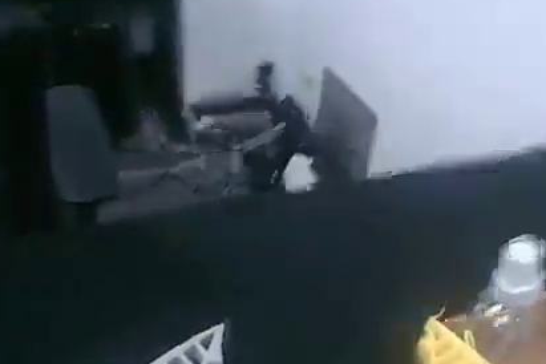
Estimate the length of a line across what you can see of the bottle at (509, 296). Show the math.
Actual span ≈ 2.8 cm
Endpoints: (488, 287), (536, 309)
Apparent span = √((536 - 488)² + (309 - 287)²) = 53 px
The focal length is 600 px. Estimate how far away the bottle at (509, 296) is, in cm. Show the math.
Depth = focal length × actual span / apparent span = 600 × 2.8 / 53 = 31.7 cm
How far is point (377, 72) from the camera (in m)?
1.303
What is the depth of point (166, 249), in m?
0.498
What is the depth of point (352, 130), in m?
1.477
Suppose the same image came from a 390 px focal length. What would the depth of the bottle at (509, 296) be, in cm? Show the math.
Depth = focal length × actual span / apparent span = 390 × 2.8 / 53 = 20.6 cm
